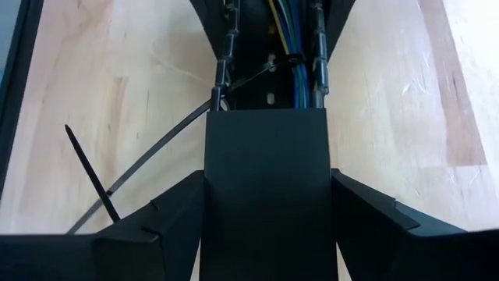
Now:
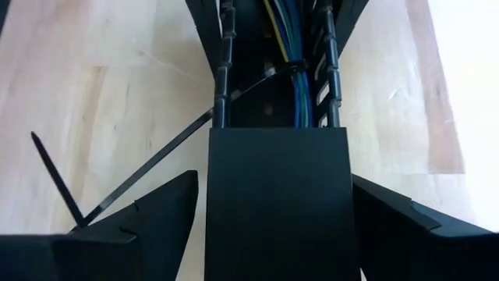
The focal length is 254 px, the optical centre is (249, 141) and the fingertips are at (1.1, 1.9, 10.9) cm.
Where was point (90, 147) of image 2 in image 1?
[116, 154]
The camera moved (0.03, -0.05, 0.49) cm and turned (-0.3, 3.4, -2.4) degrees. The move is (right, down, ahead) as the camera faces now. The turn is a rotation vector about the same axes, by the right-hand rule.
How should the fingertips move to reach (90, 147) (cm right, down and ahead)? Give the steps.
In image 1: (116, 154)
Lens distortion: small
Without the rotation = (116, 154) rotated by (0.3, -3.4, 2.4) degrees = (96, 147)
Disparity in x = 96 - 90 = 6 px, too small to triangulate
Depth: about 14.0 cm
Right of the camera = (x - centre x) * depth / focal length = (90 - 249) * 14.0 / 254 = -8.8 cm
Down from the camera = (y - centre y) * depth / focal length = (147 - 141) * 14.0 / 254 = 0.3 cm
Offset = (right, down, depth) - fingertips = (-8.8, 0.3, 14.0) - (1.1, 1.9, 10.9) = (-9.9, -1.6, 3.1) cm
Would closing now pinch that exact spot? no
